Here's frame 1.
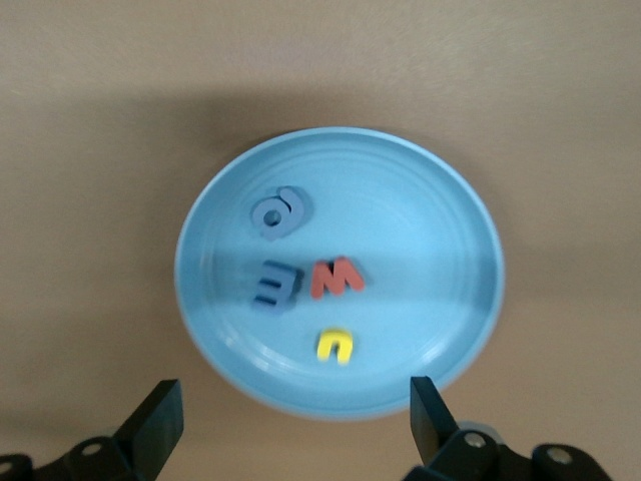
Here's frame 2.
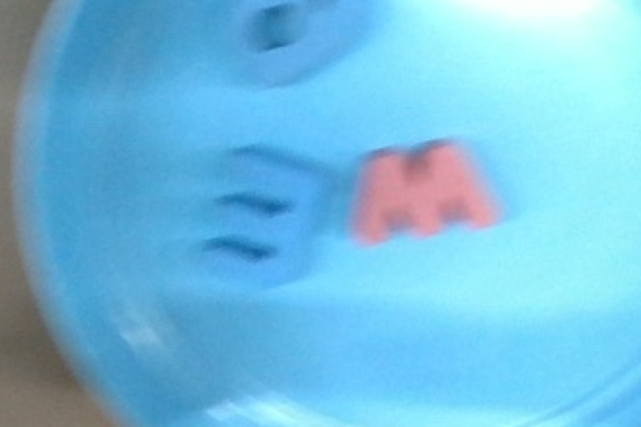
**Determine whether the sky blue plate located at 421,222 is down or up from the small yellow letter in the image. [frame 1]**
Up

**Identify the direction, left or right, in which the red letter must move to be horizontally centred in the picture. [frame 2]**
Left

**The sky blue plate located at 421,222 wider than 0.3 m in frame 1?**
No

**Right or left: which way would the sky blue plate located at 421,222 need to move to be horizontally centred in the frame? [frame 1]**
Left

